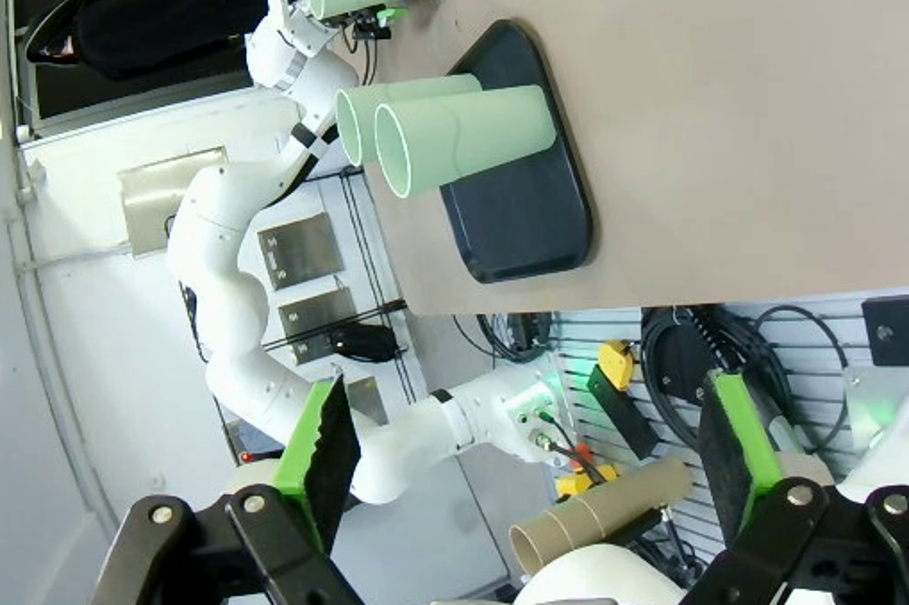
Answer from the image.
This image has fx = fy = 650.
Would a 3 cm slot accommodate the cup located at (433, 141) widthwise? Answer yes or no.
No.

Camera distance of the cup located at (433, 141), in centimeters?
Around 54.6 cm.

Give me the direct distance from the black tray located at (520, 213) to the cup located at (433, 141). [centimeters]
Around 21.0 cm.

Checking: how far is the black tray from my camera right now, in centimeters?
Around 73.2 cm.

